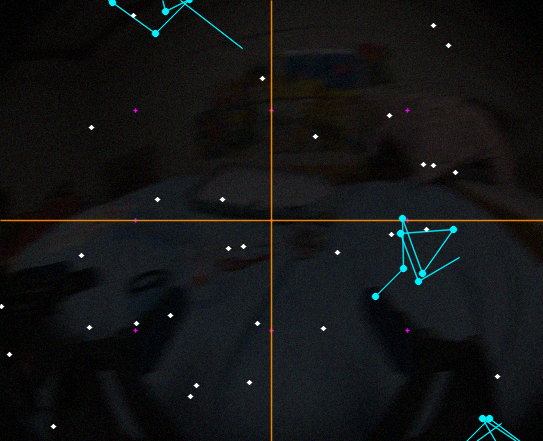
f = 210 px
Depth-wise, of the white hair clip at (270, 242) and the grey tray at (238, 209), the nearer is the white hair clip.
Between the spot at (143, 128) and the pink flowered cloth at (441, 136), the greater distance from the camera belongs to the spot at (143, 128).
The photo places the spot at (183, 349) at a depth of 0.13 meters.
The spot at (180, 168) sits 1.53 meters from the camera.
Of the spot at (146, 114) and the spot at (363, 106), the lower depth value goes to the spot at (363, 106).
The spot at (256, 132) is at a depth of 1.32 meters.
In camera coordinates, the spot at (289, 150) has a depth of 1.32 meters.
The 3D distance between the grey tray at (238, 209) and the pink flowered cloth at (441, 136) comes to 0.63 meters.
